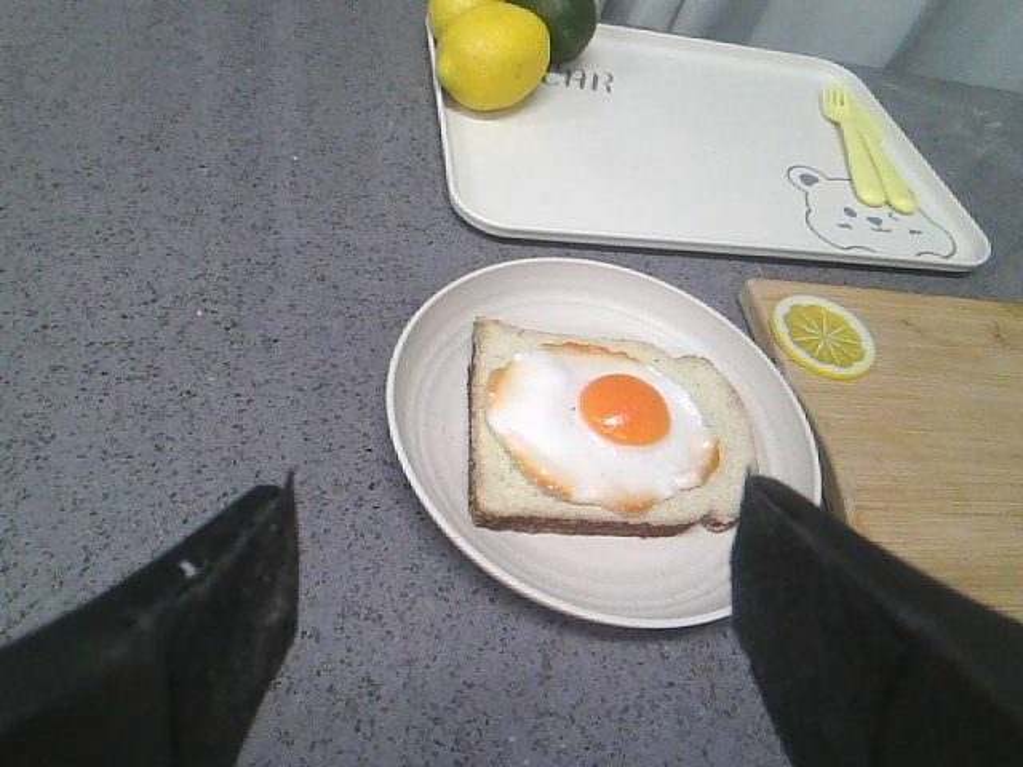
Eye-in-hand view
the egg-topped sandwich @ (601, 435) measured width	134 mm
